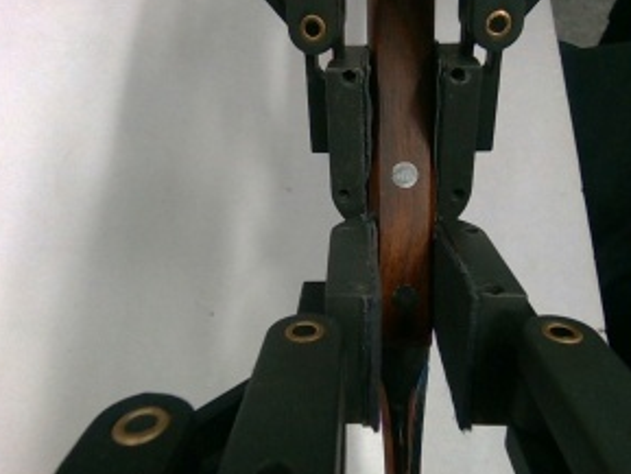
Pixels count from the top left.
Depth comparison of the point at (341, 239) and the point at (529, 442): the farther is the point at (341, 239).
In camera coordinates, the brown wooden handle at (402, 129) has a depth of 3.6 in.
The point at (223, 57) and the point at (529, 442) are 6.6 in apart.
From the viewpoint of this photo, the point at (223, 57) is 7.3 in away.
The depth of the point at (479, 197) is 6.6 in.
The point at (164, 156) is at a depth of 6.9 in.
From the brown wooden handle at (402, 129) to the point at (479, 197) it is 3.4 in.
